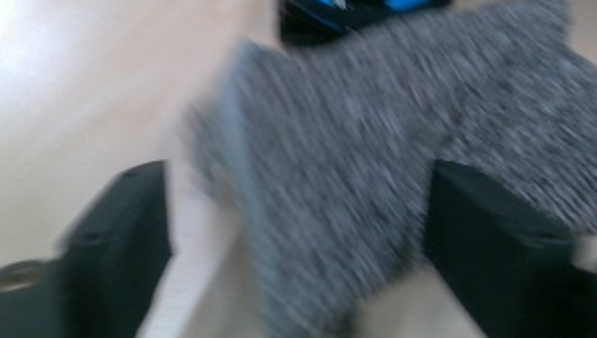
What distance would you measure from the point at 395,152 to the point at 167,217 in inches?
2.87

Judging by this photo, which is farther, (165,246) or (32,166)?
(32,166)

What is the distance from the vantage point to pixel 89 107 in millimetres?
166

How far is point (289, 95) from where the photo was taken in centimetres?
13.2

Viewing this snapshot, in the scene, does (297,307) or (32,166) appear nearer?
(297,307)

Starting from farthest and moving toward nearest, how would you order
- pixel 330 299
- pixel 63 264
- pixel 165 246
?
pixel 330 299, pixel 165 246, pixel 63 264

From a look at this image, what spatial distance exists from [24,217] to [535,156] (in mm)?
173

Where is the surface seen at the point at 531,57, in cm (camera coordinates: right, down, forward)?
(8.5, -4.1, 16.4)

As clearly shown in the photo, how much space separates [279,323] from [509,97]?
0.11 meters

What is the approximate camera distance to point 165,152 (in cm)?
16.0

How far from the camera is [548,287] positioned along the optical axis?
0.232 ft

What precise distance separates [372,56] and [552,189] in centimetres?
6.9

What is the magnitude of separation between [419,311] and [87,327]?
0.11 meters

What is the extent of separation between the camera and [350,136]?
0.435ft

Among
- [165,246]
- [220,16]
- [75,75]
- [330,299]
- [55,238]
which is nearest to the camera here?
[165,246]

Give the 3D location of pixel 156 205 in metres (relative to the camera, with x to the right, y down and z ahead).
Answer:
(-0.029, 0.007, 0.085)

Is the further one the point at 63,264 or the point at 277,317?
the point at 277,317

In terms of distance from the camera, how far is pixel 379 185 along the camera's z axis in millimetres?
128

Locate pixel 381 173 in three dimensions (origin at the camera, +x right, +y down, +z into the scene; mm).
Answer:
(24, 1, 129)

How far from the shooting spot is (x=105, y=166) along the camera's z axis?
0.15 meters

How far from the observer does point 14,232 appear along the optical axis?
0.14 m

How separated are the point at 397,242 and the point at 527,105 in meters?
0.07

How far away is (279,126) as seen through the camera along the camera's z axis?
126 mm
